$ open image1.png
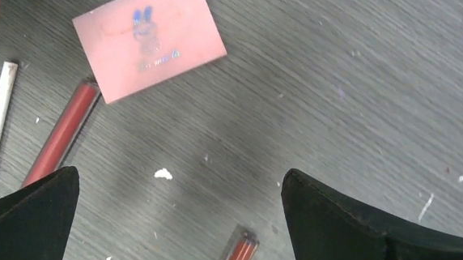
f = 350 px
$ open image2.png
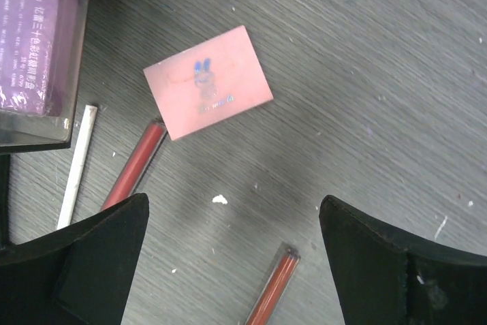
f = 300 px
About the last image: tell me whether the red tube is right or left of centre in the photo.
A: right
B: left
B
